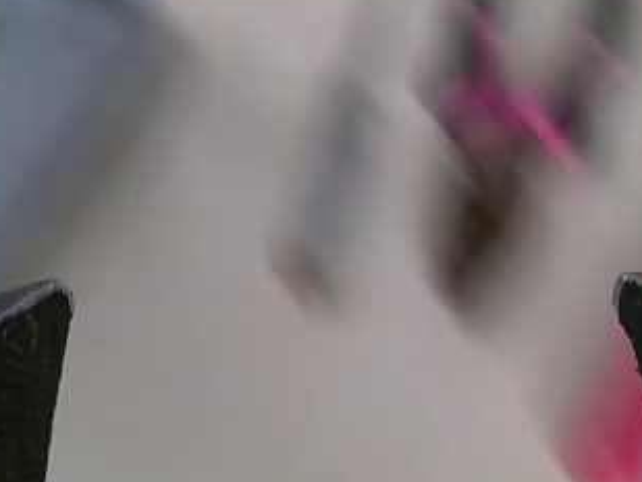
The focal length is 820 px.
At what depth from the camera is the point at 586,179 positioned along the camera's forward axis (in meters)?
0.234

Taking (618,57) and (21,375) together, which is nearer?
(21,375)

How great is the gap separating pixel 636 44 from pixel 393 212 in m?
0.098

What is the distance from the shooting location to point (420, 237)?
22.6cm

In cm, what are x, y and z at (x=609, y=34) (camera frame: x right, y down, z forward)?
(9.0, -6.5, 25.9)

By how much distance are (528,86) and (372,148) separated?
52 millimetres

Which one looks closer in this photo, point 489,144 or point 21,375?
point 21,375

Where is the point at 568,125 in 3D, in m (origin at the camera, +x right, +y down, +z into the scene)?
(0.072, -0.034, 0.241)

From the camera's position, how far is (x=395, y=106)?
245 mm

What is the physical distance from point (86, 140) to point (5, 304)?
0.477 ft

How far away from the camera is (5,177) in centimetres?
22.5

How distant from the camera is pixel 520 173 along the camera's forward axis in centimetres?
23.5

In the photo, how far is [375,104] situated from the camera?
24.5 cm

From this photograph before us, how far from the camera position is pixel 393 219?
9.01 inches

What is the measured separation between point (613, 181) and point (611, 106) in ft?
0.085

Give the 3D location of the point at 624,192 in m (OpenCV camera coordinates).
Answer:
(0.085, -0.014, 0.233)

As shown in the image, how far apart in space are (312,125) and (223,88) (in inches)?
1.18

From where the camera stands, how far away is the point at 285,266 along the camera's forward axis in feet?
0.728

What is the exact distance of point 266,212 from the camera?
9.02 inches

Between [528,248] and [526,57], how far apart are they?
65mm
